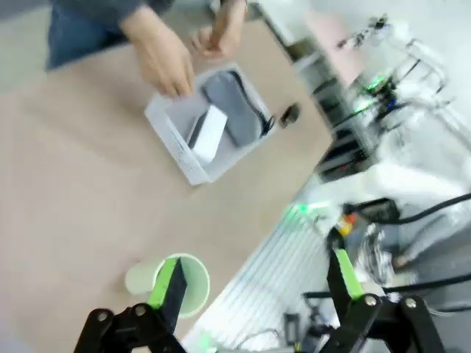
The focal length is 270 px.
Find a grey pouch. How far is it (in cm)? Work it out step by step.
Pixel: (247, 124)
Edge pixels: (216, 74), (259, 137)
Size in the image = √((259 - 216)² + (137 - 74)²) = 76 px
Physical size ≈ 18.9 cm
Distance = focal length × physical size / size in the image = 270 × 18.9 / 76 = 67.1 cm
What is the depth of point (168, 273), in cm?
12.6
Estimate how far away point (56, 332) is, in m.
0.32
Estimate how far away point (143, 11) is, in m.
0.35
